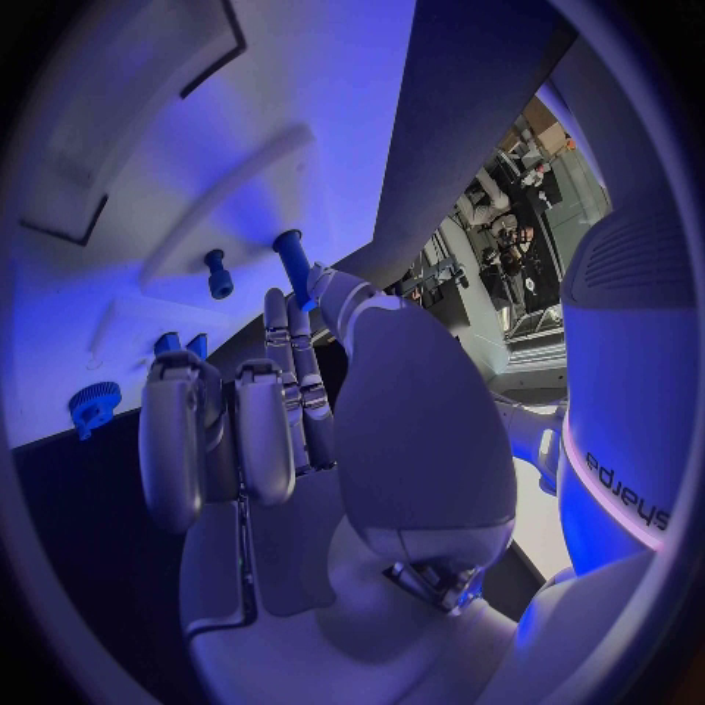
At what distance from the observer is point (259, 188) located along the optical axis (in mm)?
75

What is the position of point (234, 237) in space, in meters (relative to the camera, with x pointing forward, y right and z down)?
(0.092, -0.062, -0.050)

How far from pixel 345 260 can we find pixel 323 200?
141 mm

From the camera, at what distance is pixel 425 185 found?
17.4 centimetres

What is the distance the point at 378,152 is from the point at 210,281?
116 millimetres

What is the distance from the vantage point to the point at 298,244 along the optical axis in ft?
0.398

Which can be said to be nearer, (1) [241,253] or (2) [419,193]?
(1) [241,253]

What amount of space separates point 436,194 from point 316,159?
7.52 inches

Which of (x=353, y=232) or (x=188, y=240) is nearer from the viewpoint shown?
(x=188, y=240)

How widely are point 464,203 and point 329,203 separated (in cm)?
278.9

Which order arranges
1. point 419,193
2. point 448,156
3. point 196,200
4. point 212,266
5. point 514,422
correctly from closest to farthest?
point 196,200, point 212,266, point 448,156, point 419,193, point 514,422

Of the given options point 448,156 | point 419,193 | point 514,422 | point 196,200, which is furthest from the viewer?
point 514,422

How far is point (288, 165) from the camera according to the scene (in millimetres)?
74

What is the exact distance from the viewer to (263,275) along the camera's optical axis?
149mm

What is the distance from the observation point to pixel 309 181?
0.090 metres

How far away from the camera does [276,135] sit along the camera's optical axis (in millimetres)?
62

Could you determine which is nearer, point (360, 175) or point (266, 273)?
point (360, 175)

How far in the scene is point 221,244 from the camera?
3.52 inches

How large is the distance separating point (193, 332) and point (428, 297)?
1476 millimetres

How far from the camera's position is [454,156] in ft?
0.456

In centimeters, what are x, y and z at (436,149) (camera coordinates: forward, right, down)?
(12.4, 7.6, -13.8)

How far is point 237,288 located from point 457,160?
23.0 cm

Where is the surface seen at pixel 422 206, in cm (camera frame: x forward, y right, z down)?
(21.6, 9.6, -14.8)
